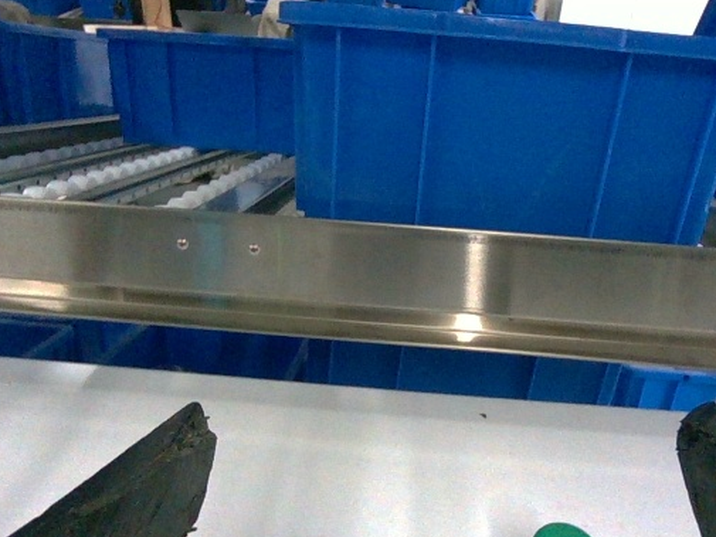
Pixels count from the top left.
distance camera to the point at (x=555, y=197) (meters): 0.430
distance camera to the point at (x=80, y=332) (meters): 1.083
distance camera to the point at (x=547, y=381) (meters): 0.800
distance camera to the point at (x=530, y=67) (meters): 0.394
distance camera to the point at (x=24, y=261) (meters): 0.475
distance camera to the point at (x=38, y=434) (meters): 0.477
